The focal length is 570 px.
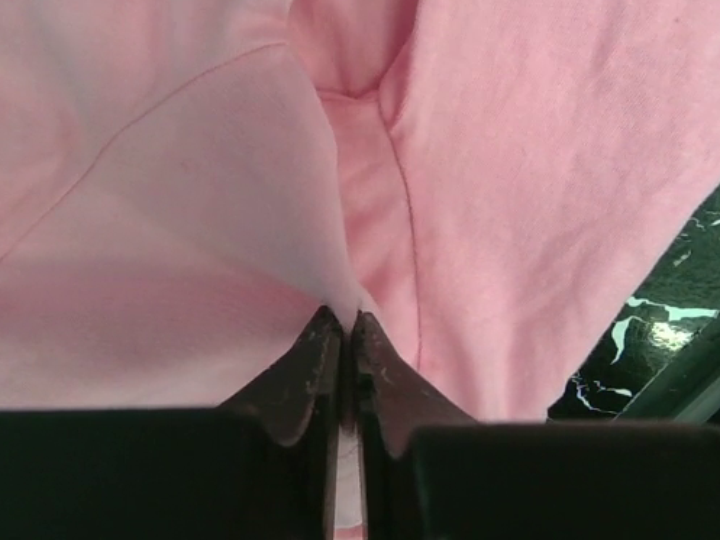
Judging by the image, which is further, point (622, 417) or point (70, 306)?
point (622, 417)

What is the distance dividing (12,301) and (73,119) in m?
0.065

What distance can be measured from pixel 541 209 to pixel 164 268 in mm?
119

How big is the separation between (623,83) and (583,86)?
0.010 m

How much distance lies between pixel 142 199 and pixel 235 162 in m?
0.035

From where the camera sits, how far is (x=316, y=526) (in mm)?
63

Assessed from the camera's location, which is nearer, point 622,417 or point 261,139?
point 261,139

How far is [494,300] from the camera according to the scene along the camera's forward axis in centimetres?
18.7

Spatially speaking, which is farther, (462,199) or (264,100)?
(462,199)

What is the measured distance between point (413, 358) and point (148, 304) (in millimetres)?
93

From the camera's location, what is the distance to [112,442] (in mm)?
33

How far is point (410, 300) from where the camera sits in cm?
19.2

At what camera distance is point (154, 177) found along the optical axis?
0.548 feet

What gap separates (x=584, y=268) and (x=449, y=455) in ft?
0.507

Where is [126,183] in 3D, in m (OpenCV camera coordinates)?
(-0.071, -0.027, 0.170)

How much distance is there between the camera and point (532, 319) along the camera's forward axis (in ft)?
0.623

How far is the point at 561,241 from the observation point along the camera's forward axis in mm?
174

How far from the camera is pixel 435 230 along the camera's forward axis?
0.575 feet

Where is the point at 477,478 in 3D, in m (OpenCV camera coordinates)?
(0.007, 0.012, 0.033)

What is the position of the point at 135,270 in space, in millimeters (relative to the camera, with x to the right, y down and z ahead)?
(-72, 0, 181)

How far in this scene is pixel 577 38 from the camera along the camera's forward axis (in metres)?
0.142

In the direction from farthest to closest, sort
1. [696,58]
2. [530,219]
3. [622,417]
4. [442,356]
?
1. [622,417]
2. [442,356]
3. [530,219]
4. [696,58]

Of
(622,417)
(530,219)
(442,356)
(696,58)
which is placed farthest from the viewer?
(622,417)
